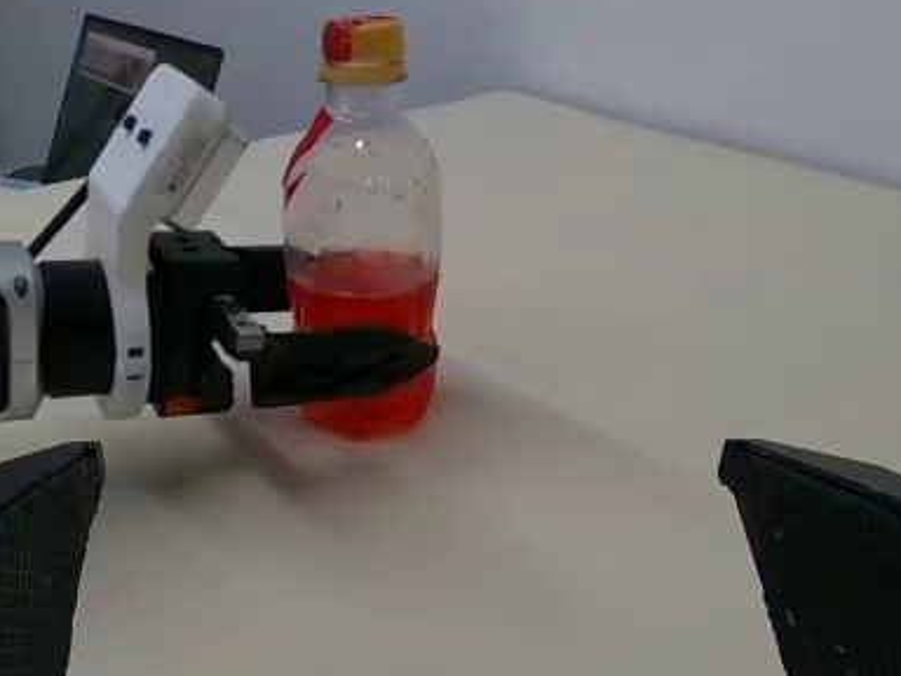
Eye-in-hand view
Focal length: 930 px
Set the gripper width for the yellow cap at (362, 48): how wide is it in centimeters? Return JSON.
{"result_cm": 2.7}
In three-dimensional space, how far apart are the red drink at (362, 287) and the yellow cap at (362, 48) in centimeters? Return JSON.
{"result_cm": 8.2}
